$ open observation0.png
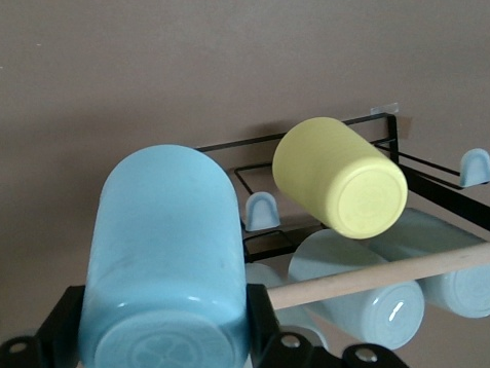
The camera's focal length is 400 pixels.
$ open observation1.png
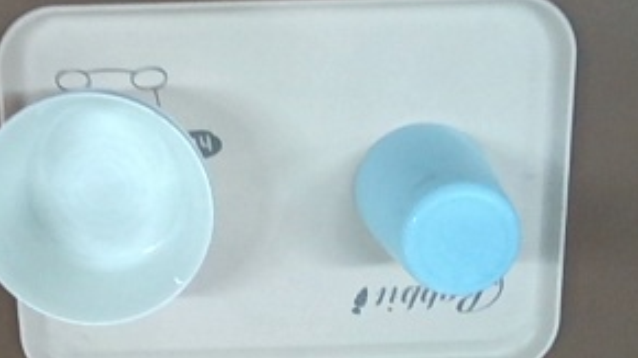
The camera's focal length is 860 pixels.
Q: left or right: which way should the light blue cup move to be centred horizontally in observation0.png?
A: Right
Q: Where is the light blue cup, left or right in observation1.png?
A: Right
